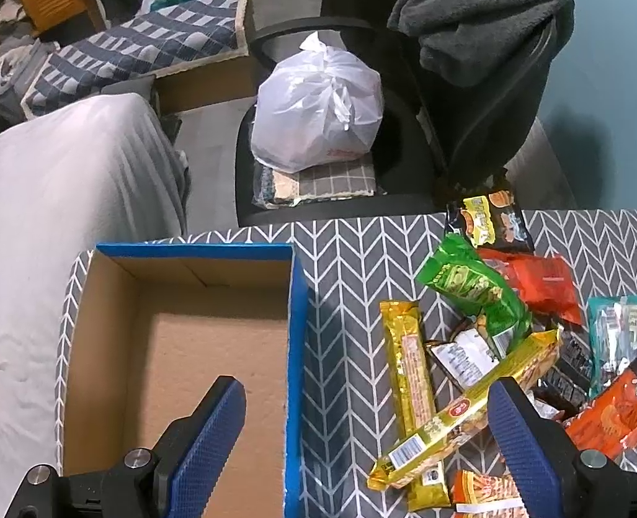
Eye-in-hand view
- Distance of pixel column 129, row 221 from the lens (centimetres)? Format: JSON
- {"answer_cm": 99}
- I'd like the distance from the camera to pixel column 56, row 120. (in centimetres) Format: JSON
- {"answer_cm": 101}
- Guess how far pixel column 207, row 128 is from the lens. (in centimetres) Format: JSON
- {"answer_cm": 150}
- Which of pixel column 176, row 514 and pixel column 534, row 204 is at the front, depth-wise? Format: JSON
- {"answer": "pixel column 176, row 514"}
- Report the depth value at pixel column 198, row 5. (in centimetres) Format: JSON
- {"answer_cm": 137}
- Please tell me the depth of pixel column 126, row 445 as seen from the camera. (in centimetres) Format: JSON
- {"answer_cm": 36}
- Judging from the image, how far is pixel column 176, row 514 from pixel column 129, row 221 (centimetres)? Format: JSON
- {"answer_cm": 106}
